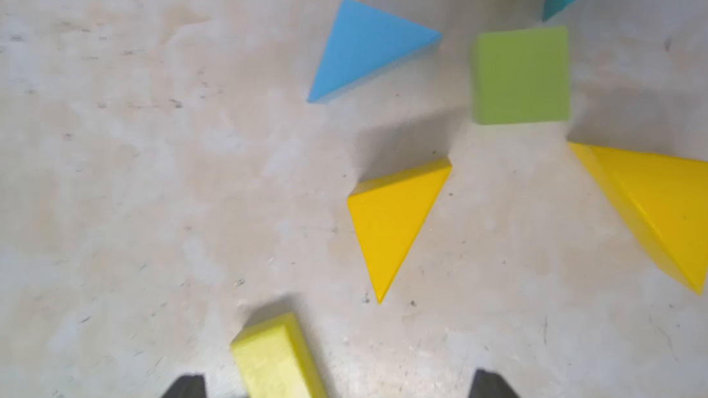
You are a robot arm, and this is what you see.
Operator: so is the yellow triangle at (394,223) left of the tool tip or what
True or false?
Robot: False
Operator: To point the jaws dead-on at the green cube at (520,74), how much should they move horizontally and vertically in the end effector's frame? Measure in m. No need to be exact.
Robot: Right 0.06 meters, up 0.04 meters
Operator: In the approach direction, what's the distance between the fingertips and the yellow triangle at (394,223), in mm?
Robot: Approximately 68 millimeters
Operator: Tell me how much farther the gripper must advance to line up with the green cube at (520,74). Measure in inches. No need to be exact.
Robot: Approximately 3 inches
